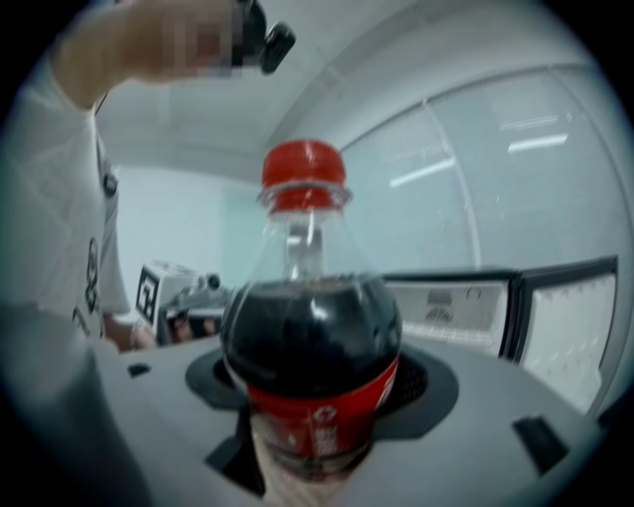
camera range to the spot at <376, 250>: 1.0 metres.
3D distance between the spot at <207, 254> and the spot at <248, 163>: 1.4 metres.
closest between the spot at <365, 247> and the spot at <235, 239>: The spot at <365, 247>.
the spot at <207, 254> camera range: 1.5 metres.
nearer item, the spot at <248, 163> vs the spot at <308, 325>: The spot at <308, 325>.
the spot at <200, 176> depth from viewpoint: 1.6 metres.
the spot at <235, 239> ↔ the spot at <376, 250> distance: 1.6 metres.
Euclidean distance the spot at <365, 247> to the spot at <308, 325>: 1.1 metres.
